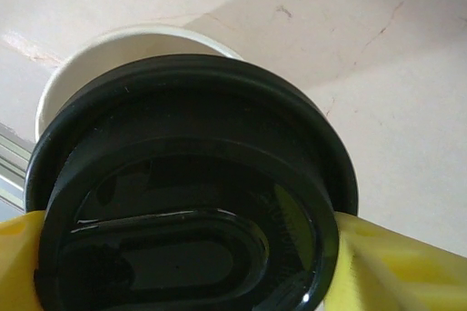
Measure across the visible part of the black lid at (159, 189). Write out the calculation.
True span ≈ 8.4 cm
Opposite edges: (25, 189), (355, 189)
Apparent span = 355 - 25 = 330 px
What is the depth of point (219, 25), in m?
0.215
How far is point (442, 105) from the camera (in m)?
0.217
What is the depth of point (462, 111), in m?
0.216
